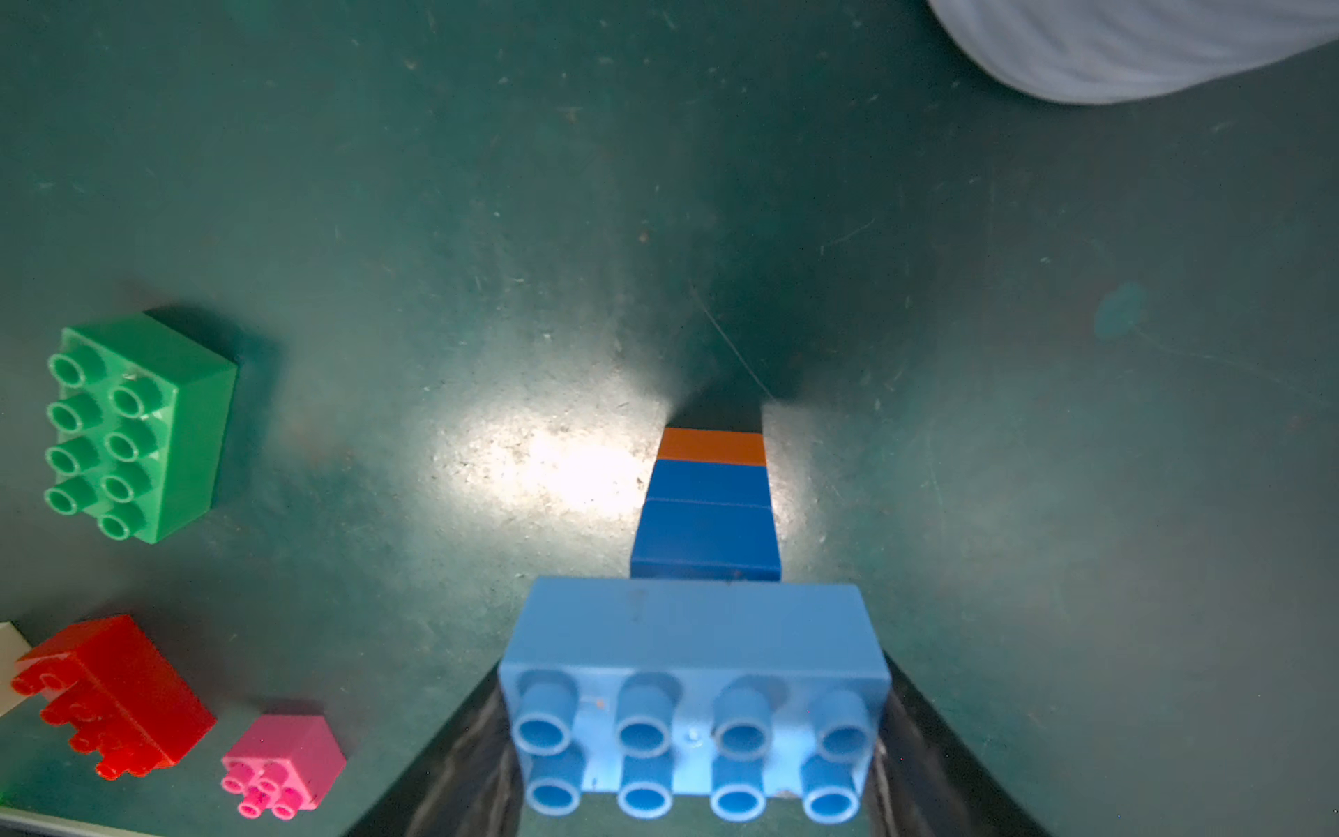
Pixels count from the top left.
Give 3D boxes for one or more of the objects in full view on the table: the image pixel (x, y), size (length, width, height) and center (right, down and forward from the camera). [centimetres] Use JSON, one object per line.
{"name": "orange toy brick", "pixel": [678, 444], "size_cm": [3.1, 0.4, 1.7], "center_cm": [1.3, 0.7, 14.4]}

